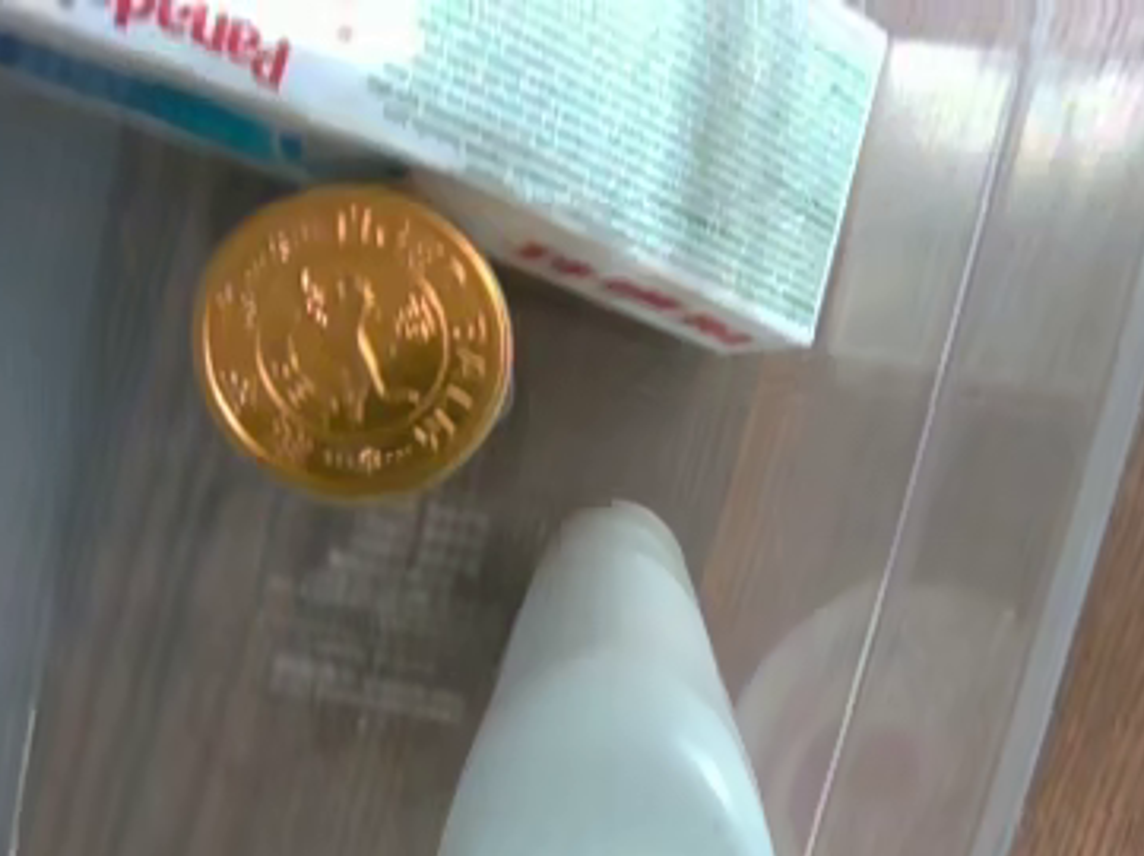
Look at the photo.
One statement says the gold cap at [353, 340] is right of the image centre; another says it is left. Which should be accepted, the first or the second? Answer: the second
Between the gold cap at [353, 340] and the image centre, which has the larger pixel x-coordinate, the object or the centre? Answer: the centre
